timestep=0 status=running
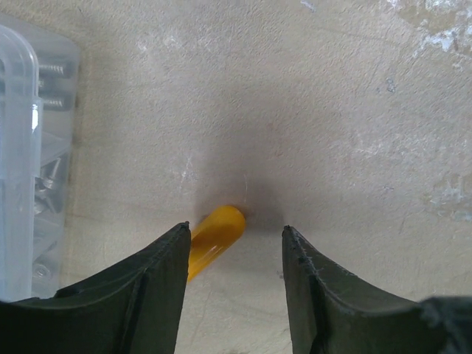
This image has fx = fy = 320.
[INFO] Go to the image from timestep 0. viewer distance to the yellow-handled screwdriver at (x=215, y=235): 14.9 cm
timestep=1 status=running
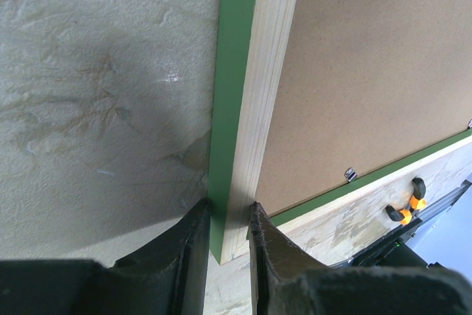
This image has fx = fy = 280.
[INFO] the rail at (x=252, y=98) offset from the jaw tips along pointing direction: 0.6 cm
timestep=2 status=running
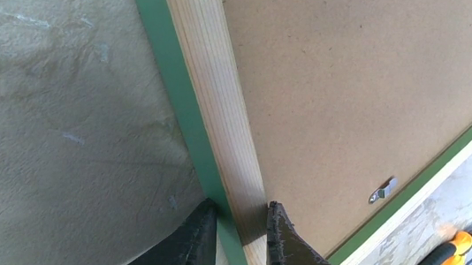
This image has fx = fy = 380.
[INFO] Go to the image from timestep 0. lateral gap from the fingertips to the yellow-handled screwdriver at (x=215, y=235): 1.0 cm left
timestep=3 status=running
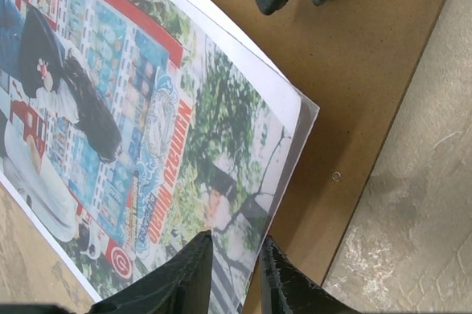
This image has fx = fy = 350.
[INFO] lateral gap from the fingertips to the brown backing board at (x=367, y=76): 5.5 cm right
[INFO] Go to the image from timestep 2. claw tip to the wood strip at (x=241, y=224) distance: 0.8 cm
